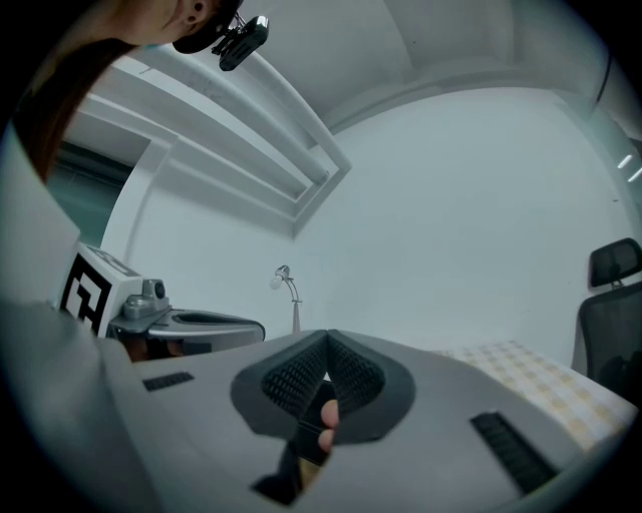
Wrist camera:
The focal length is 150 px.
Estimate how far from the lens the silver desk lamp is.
0.600 m

